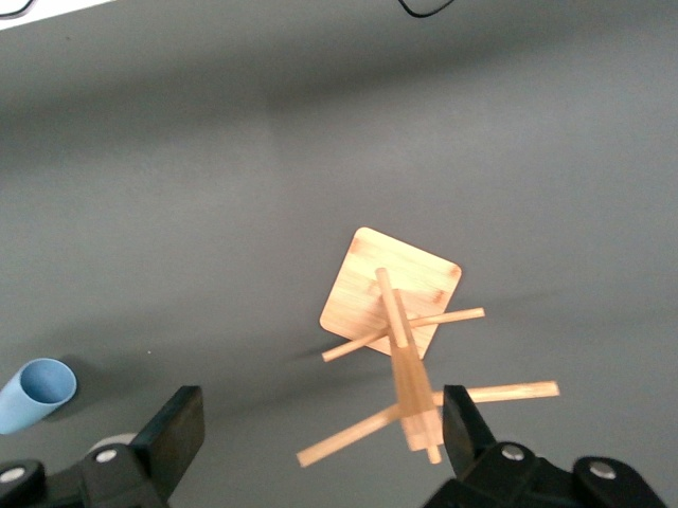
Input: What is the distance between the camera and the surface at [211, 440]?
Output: 650 millimetres.
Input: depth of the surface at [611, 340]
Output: 600 millimetres.
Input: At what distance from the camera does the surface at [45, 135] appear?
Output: 600 millimetres.
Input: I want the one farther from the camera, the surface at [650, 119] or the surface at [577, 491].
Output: The surface at [650, 119].
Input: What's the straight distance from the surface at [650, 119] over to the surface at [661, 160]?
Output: 59 millimetres.
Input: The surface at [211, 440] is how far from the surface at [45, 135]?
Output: 529 millimetres.
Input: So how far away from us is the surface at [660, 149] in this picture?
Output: 562 millimetres.
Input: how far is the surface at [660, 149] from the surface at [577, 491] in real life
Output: 639 millimetres.
